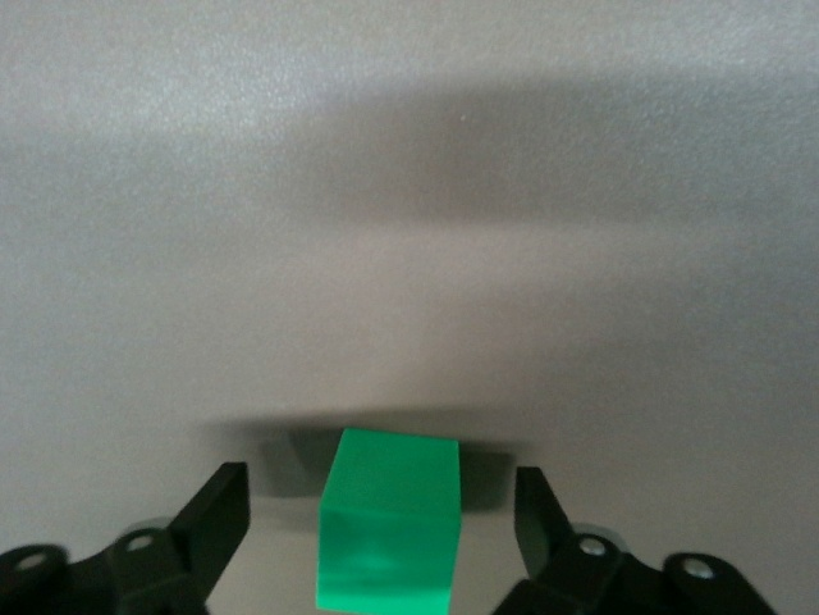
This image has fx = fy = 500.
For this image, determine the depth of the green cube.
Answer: 4.9 inches
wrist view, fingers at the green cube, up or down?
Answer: up
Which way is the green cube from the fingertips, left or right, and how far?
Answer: right by 0.2 inches
